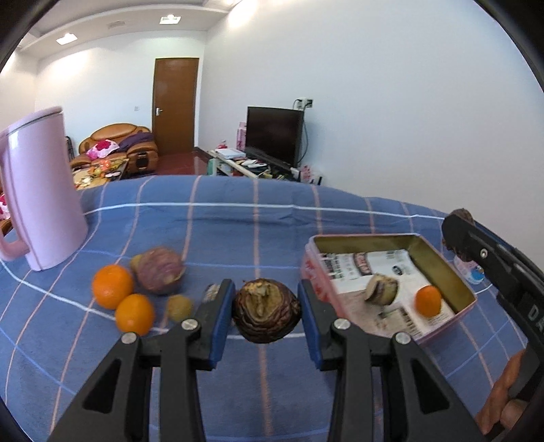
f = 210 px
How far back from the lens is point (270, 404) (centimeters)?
Somewhere near 11.5 cm.
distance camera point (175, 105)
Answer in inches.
Approximately 128.6 in.
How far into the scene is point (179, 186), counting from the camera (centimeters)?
That's 28.7 cm.
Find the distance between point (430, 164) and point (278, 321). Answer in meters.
About 1.174 m apart.
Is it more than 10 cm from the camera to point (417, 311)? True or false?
True.
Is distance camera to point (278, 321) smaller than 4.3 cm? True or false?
False.
